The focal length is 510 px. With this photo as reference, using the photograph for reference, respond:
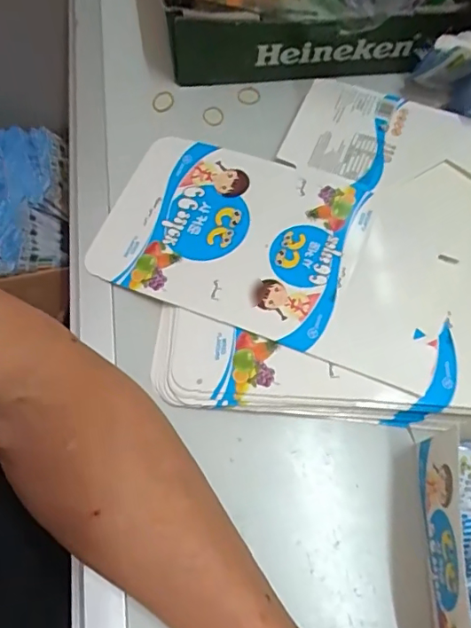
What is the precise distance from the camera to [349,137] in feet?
1.33

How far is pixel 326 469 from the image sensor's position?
13.28 inches

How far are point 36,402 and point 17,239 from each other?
704mm

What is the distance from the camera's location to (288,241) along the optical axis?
1.216 ft

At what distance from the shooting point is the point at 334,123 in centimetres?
41.0

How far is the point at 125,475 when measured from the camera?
26.5cm

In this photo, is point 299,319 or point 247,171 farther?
point 247,171

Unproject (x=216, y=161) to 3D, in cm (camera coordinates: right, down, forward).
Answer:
(-1.5, -12.0, 40.5)

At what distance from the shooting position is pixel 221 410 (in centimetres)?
34.6

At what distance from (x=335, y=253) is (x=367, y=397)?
104 mm

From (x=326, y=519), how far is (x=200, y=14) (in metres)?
0.37

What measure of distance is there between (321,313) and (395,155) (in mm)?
148

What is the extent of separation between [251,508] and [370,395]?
0.344 ft

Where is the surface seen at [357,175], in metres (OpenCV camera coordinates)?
(0.093, -0.107, 0.393)

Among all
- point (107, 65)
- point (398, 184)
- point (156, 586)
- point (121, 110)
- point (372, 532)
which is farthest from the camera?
point (121, 110)

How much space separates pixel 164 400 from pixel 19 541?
170 millimetres

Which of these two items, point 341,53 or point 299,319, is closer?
point 299,319

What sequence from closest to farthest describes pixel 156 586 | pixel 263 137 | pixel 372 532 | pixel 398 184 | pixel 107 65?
1. pixel 156 586
2. pixel 372 532
3. pixel 398 184
4. pixel 263 137
5. pixel 107 65

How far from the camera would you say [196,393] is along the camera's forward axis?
1.125 ft

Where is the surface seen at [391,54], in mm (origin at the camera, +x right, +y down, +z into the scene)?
(138, -229, 450)

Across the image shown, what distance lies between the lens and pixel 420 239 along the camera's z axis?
36.8 cm

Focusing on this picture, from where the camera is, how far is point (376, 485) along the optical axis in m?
0.34

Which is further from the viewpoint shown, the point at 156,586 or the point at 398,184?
the point at 398,184
